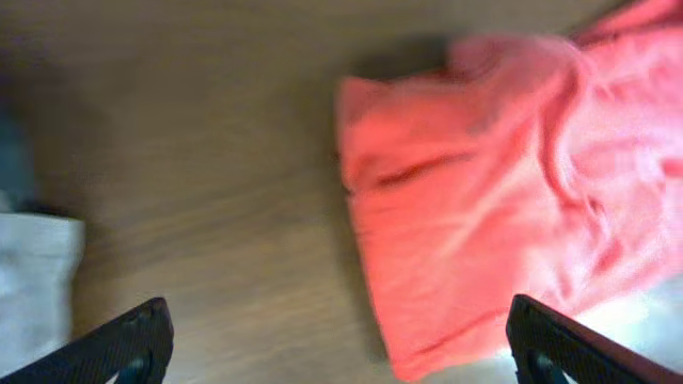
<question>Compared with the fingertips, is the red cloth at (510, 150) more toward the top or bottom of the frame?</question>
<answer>top</answer>
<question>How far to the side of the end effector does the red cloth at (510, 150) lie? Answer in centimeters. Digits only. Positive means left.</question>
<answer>-13.5</answer>
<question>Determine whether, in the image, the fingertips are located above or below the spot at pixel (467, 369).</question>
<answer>above</answer>
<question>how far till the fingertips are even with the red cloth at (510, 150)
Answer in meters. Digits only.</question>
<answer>0.193</answer>
